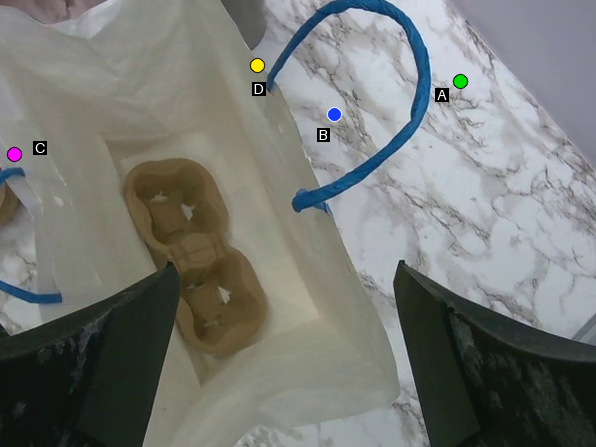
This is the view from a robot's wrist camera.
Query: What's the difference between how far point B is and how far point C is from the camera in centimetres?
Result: around 30.1 centimeters
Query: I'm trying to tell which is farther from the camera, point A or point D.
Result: point A
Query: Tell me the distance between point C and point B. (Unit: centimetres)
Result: around 37.5 centimeters
